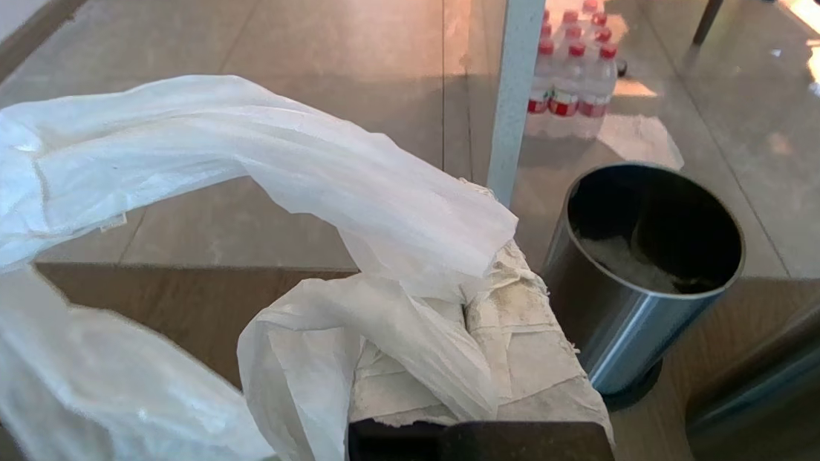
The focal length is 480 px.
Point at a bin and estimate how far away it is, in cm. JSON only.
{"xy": [648, 249], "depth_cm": 66.7}
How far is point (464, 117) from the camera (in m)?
1.149
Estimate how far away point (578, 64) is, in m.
0.994
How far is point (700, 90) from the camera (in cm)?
122.1
